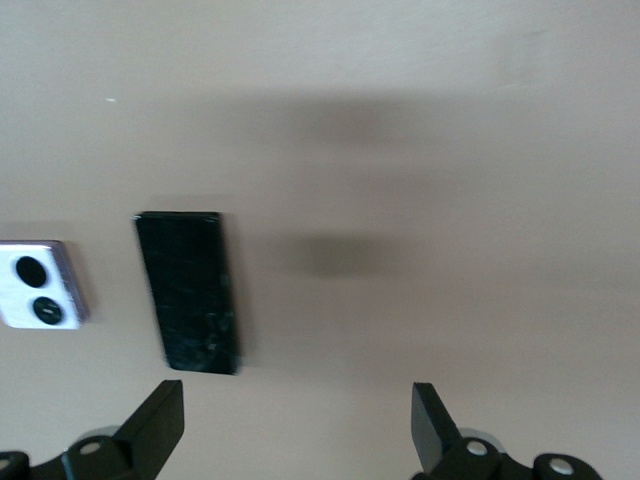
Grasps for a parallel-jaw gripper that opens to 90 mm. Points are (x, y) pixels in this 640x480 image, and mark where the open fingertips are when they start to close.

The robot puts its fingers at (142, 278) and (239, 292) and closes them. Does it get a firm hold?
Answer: Yes

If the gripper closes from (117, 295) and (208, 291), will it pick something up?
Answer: No

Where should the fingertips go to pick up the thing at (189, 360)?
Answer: [[145, 294], [241, 300]]

